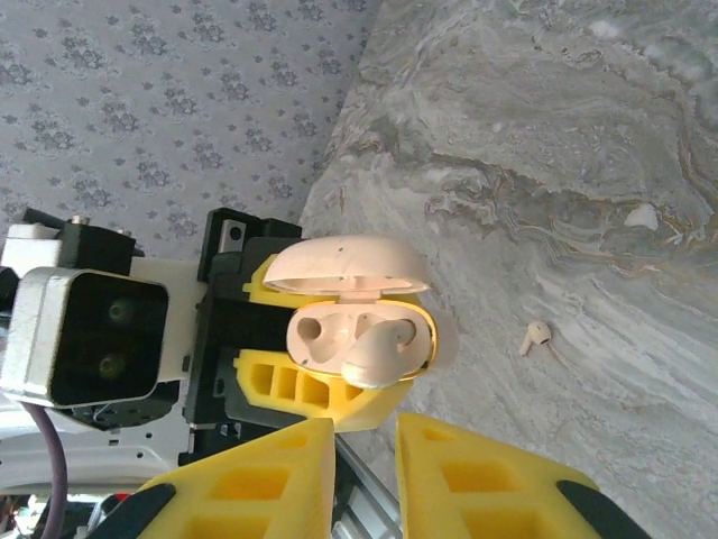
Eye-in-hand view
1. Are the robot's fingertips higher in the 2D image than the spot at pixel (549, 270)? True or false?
false
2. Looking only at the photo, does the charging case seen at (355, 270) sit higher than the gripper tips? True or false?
true
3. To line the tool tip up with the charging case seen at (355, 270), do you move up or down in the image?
up
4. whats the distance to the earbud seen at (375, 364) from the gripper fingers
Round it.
roughly 0.02 meters
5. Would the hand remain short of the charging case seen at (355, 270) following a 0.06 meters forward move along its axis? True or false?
false
